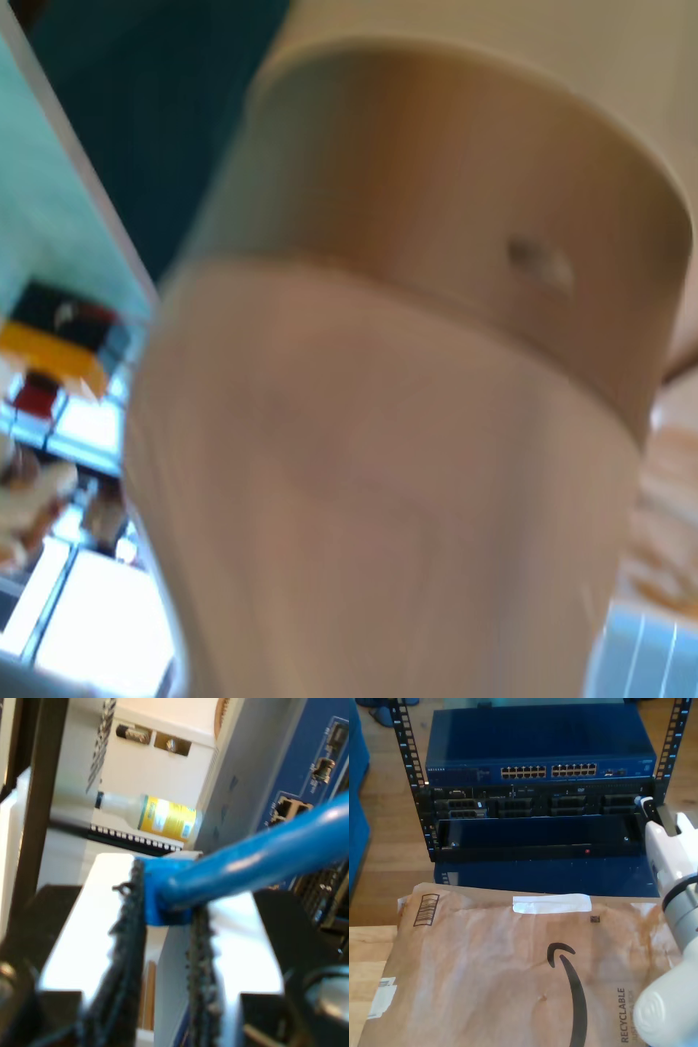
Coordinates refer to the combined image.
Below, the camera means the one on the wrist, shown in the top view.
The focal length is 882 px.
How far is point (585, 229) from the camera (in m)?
0.13
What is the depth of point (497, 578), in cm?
11.3
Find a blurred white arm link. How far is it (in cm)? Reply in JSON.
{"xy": [426, 365], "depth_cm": 11.8}
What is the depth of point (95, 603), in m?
2.40
